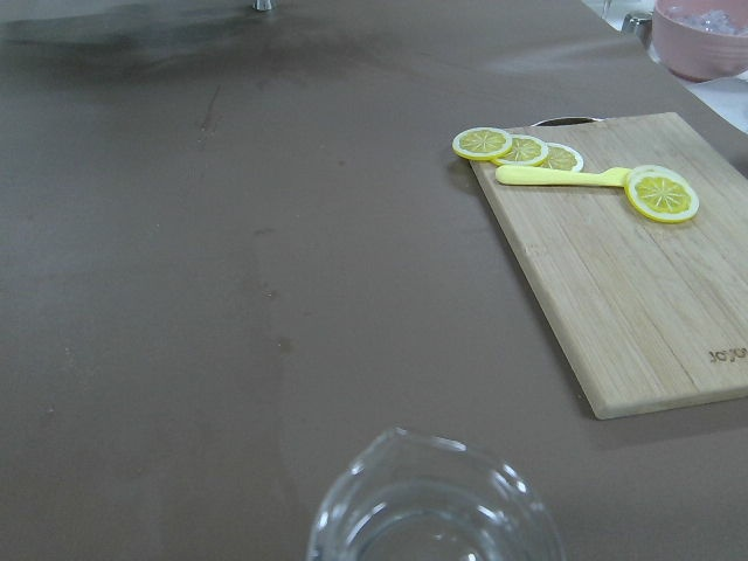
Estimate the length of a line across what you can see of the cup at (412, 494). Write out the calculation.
Physical size: about 12.1 cm
Edges: (327, 494), (535, 494)
Size in the image = 535 - 327 = 208 px
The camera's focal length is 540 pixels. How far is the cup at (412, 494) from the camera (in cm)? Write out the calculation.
Distance from the camera = focal length * physical size / size in the image = 540 * 12.1 / 208 = 31.4 cm
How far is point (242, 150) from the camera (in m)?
0.573
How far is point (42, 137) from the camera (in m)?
0.595
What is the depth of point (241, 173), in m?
0.544
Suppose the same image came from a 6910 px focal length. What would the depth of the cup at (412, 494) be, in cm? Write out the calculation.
Distance from the camera = focal length * physical size / size in the image = 6910 * 12.1 / 208 = 402.0 cm
